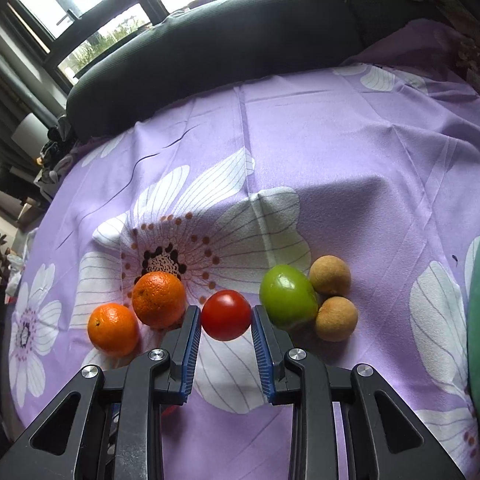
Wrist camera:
* **the red tomato near [226, 317] width:** 2.7 centimetres
* **direct distance the green fruit near [287, 295]–the red tomato near [226, 317]:** 3.5 centimetres
* **the green fruit near [287, 295] depth from viewpoint:** 11.9 centimetres
